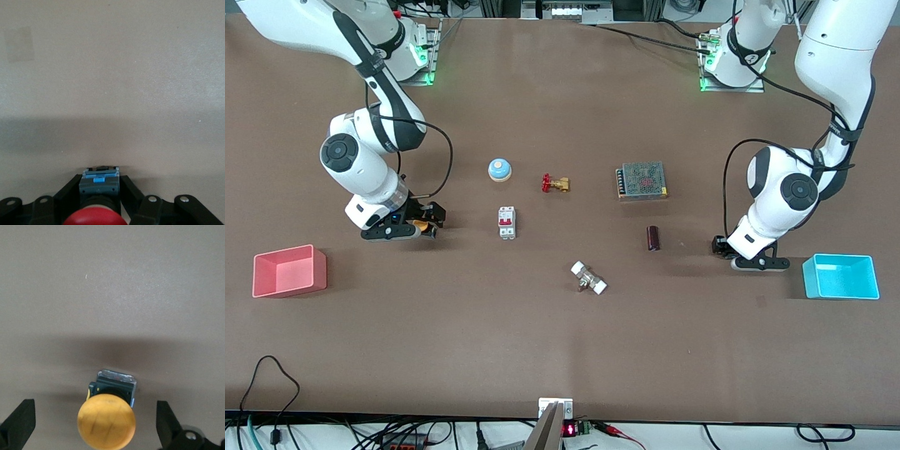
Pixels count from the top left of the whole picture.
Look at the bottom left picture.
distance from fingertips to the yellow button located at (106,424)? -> ~29 mm
